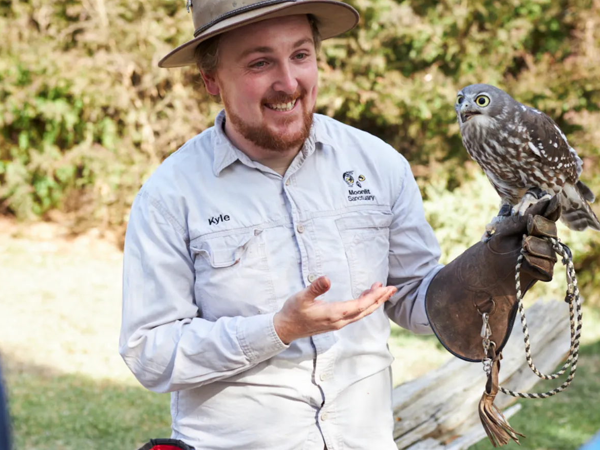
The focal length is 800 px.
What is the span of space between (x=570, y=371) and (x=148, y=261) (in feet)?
4.02

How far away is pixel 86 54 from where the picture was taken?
29.9 feet

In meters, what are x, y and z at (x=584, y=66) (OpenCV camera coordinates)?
(2.56, -1.42, 7.18)

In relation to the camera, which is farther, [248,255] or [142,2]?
[142,2]

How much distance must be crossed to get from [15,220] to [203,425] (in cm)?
816

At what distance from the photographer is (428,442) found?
146 inches

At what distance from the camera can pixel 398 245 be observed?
258cm

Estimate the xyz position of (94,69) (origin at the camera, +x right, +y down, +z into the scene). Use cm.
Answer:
(-228, -172, 888)

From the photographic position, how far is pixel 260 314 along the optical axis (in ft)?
7.47

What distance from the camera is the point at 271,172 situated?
2409 millimetres

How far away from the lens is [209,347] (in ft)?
7.08

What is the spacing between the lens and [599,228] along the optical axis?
3.05 m

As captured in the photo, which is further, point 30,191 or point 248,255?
point 30,191

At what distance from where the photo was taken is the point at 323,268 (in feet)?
7.71

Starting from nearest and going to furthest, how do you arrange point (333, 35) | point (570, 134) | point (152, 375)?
point (152, 375) < point (333, 35) < point (570, 134)

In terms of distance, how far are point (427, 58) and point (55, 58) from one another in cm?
408

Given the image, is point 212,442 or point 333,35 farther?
point 333,35

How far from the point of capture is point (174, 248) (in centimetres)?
232

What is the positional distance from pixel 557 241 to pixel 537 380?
8.09ft

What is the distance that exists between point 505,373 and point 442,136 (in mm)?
4243

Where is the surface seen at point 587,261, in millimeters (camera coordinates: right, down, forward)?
(2726, 342, 7610)

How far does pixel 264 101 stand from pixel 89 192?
7358 millimetres

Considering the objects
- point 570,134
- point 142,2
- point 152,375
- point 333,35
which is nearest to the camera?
point 152,375
